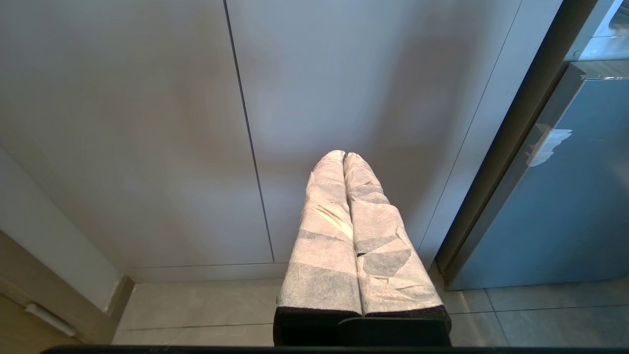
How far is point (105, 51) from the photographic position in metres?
0.504

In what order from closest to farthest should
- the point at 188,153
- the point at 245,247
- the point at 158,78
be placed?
the point at 158,78
the point at 188,153
the point at 245,247

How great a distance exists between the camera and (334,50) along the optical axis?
0.532 metres

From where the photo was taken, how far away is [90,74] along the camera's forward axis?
20.79 inches

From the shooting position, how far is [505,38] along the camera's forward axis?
0.535 metres

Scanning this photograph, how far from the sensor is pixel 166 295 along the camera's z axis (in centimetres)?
105.0

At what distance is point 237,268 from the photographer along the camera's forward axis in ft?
3.406

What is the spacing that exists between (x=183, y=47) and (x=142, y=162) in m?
0.287

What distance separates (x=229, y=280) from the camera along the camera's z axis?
3.570 ft

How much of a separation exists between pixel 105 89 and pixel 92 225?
0.438 m

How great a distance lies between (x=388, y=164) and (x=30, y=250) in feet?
2.619

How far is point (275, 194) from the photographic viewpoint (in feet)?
2.587

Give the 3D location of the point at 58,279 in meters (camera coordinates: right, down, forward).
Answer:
(-0.608, 0.232, 0.748)

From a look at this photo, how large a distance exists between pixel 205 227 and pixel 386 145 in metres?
0.527

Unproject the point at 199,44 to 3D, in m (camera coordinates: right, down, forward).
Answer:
(-0.185, -0.218, 0.508)

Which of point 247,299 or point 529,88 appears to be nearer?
point 529,88

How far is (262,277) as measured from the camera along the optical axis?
1092mm

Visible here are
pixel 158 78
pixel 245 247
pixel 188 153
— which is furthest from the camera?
pixel 245 247

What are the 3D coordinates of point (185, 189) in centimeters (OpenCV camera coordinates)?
(-30.5, 1.9, 75.2)

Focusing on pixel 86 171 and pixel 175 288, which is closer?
pixel 86 171

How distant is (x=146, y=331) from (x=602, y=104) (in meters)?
1.248

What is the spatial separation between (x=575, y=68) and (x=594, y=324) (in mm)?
906

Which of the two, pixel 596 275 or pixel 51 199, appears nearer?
pixel 51 199
